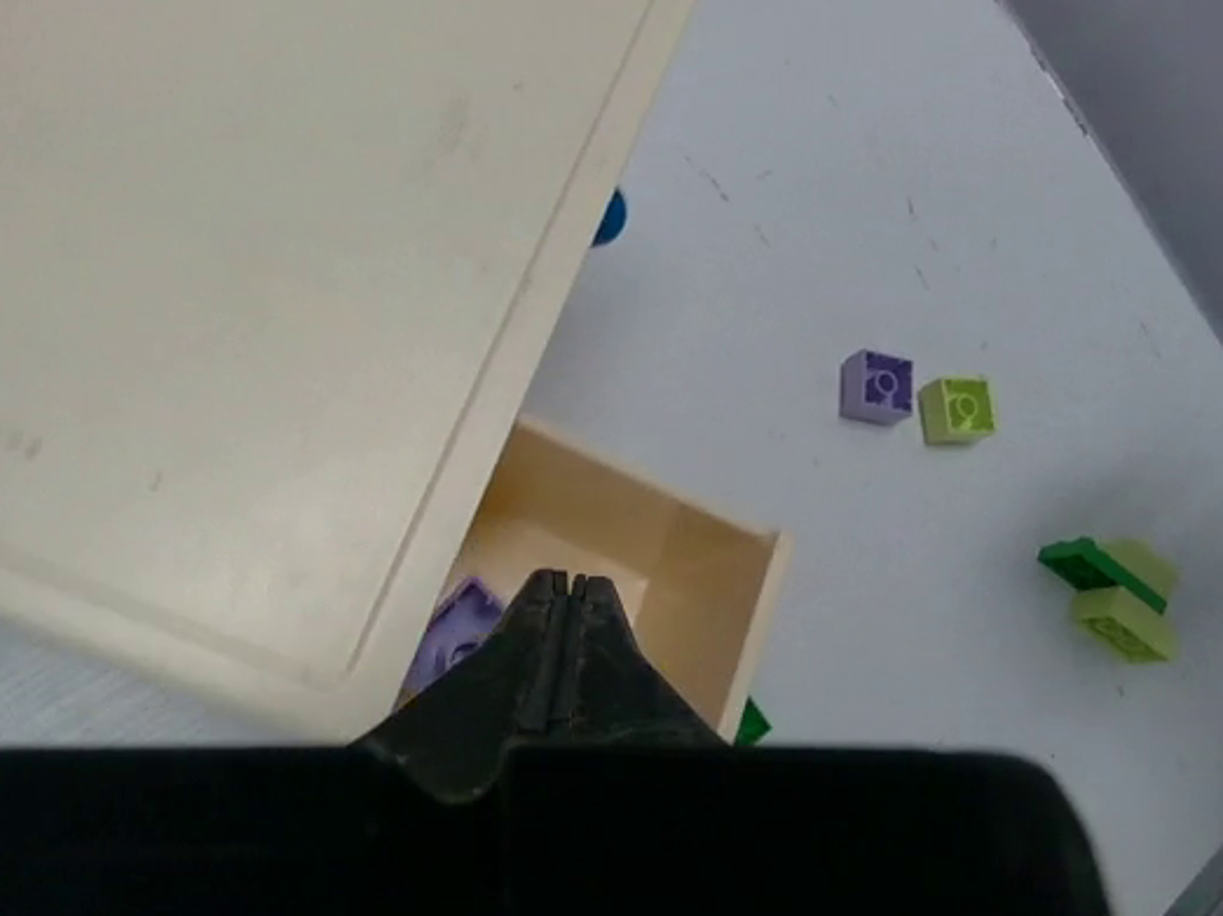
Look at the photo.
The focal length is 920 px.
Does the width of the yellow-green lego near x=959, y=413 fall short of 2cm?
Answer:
no
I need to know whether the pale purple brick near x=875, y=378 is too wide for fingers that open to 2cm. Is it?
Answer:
yes
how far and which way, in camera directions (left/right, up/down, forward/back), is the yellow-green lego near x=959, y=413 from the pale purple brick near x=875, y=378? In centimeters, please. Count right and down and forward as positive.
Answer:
[5.1, 1.7, 1.6]
